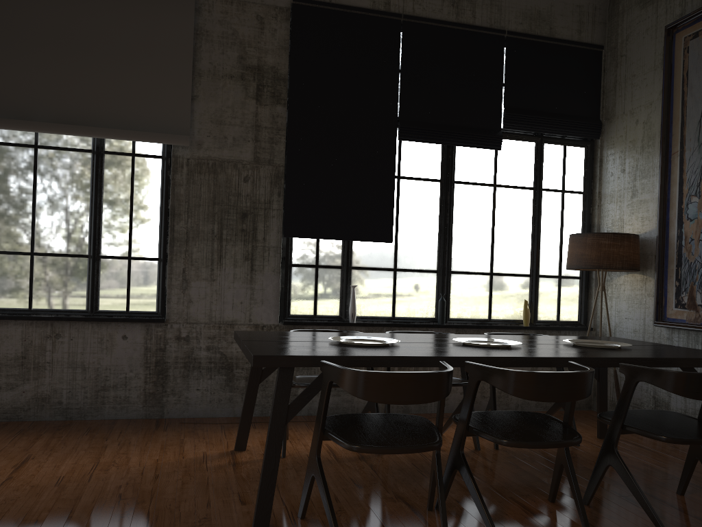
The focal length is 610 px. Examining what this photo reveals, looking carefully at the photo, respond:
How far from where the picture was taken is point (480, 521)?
3.74 meters

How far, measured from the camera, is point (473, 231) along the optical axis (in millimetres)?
7053

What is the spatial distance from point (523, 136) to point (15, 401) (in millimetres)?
6106

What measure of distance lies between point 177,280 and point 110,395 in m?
1.29

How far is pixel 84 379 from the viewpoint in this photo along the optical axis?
5.92 metres

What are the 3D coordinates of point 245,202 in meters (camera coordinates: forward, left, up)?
(6.28, 1.10, 0.84)

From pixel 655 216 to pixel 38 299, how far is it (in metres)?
6.37

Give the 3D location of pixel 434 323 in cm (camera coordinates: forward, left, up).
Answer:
(691, -95, -46)

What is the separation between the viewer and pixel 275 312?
638 cm

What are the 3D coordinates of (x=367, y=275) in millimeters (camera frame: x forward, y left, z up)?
(6735, -186, 84)

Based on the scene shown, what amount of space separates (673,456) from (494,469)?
5.99 feet

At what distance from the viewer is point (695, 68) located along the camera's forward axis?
5949mm

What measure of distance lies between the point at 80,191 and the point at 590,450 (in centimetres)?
542

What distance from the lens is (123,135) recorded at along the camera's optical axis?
19.1 feet

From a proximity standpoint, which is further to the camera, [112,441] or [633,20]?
[633,20]

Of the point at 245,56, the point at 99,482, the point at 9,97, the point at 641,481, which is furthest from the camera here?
the point at 245,56

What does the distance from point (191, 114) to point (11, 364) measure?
117 inches

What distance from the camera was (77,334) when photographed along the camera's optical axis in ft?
19.3

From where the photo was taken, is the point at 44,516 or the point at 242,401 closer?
the point at 44,516

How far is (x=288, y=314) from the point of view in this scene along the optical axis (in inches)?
256

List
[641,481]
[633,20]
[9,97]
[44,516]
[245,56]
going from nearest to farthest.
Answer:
[44,516] < [641,481] < [9,97] < [245,56] < [633,20]

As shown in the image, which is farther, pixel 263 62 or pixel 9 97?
pixel 263 62

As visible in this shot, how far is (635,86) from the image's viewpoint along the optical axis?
6839 millimetres
